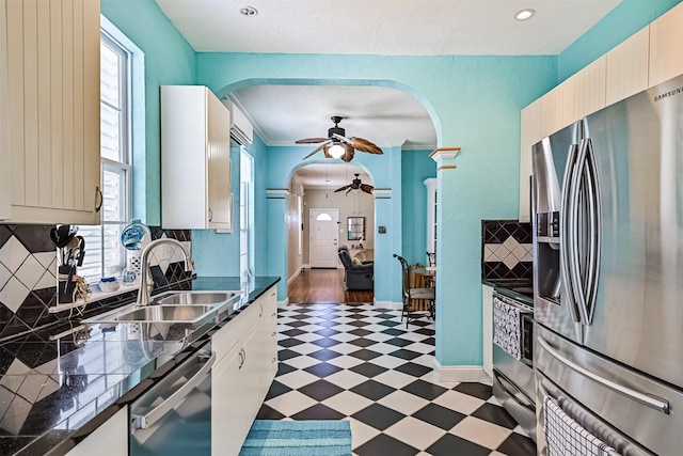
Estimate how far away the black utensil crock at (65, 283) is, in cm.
154.6
